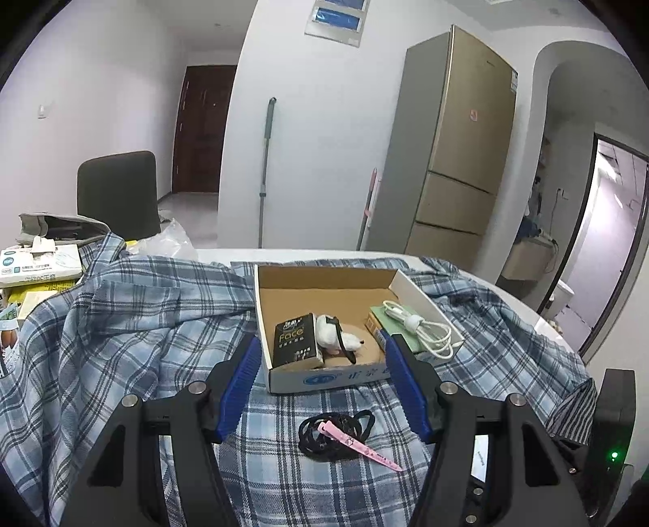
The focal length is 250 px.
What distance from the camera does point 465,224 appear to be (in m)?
1.15

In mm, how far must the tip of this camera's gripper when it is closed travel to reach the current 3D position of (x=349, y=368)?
100

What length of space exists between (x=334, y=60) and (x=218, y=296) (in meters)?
1.42

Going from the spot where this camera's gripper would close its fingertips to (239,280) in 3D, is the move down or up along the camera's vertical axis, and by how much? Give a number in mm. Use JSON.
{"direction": "up", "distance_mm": 25}

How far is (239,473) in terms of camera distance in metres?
0.13

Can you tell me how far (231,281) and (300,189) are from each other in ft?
3.76

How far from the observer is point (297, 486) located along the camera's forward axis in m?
0.14

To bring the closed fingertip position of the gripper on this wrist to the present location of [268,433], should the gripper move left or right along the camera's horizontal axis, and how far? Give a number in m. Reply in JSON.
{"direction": "left", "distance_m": 0.047}

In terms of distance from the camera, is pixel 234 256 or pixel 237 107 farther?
pixel 237 107

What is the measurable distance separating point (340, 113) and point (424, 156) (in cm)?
54.8

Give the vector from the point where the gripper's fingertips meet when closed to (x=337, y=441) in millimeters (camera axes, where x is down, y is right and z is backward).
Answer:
(96, 10, -33)

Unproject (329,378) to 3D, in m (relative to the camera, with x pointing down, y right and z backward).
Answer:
(0.097, 0.005, -0.217)

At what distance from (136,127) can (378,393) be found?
303.8 cm

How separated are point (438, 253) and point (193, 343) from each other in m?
1.23

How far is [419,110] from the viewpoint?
3.263ft

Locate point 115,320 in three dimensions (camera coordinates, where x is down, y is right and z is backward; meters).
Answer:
(0.051, -0.228, -0.198)

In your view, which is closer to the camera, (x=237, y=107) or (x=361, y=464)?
(x=361, y=464)

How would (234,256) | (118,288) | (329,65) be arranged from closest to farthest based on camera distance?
(118,288) → (234,256) → (329,65)

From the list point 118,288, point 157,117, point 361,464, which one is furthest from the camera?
point 157,117

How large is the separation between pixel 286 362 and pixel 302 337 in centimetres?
3.2

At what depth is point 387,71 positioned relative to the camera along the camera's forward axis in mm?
1084

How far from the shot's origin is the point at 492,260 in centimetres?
145.2

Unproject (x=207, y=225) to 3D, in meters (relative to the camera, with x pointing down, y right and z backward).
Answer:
(-0.532, -1.281, -2.502)

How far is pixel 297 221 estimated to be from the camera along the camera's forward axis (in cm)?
145.5

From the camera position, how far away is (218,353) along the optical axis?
0.23 meters

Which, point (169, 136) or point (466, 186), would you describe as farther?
point (169, 136)

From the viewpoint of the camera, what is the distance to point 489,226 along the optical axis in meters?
1.32
